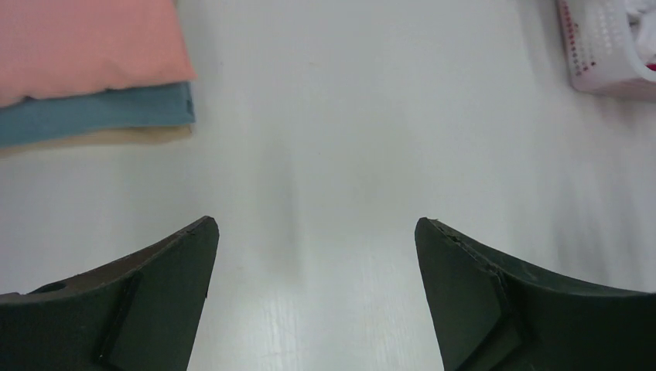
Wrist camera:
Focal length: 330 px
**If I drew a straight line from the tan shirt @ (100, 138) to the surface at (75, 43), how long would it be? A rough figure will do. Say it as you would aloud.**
Nine centimetres.

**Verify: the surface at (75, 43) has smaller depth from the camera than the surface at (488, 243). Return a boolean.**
True

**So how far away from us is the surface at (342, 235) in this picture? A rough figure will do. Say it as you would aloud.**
Thirty-eight centimetres.

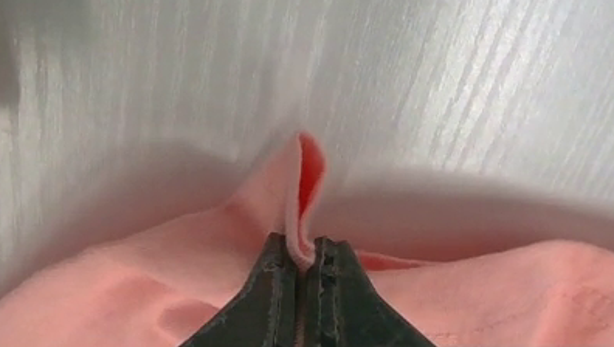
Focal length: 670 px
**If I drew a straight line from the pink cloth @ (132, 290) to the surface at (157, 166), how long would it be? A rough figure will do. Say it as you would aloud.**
Three centimetres.

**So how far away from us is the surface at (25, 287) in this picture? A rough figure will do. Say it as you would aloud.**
Seventeen centimetres.

